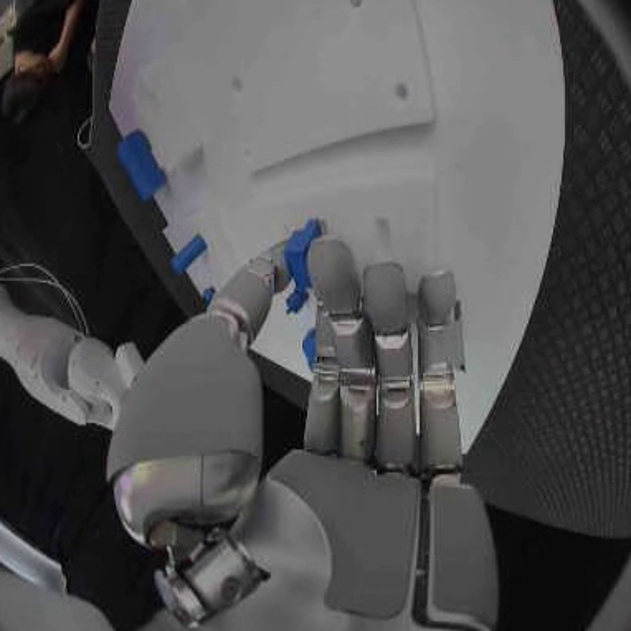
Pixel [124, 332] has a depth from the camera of 55.0 centimeters.
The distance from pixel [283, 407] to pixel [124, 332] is 73.6 centimeters.
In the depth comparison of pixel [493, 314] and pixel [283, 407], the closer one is pixel [493, 314].
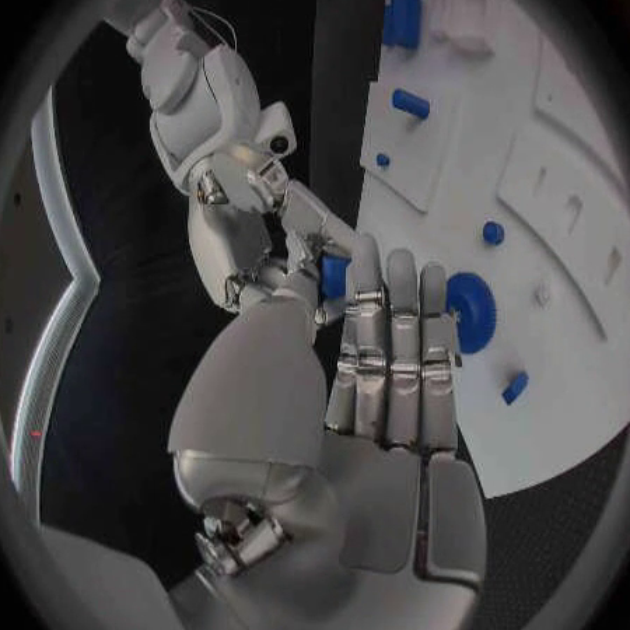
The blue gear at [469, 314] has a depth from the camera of 12.9 centimeters.
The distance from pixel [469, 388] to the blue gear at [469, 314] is 7.0 centimeters.
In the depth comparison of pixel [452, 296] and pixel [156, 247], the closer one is pixel [452, 296].
